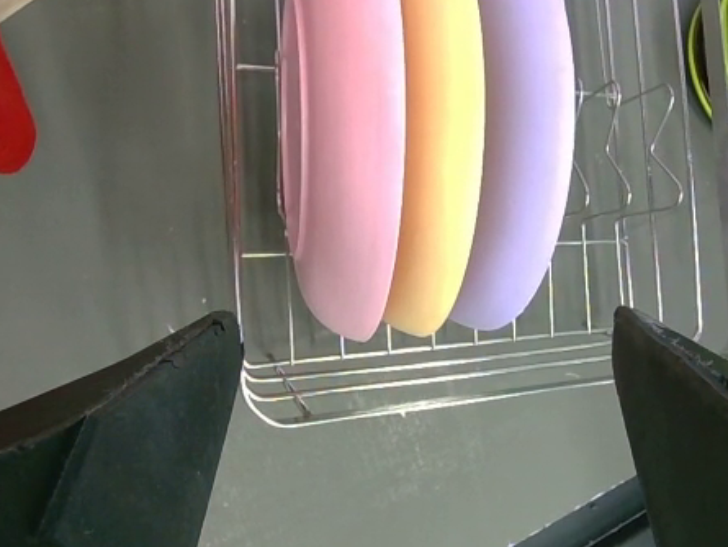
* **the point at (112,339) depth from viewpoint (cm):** 36.9
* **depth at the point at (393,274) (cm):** 24.2
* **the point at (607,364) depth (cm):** 47.5
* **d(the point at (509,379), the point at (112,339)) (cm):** 25.6
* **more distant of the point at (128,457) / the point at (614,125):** point at (614,125)
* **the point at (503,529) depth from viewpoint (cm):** 44.2
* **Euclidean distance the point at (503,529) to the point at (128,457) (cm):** 39.5
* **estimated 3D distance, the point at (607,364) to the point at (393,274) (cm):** 29.9
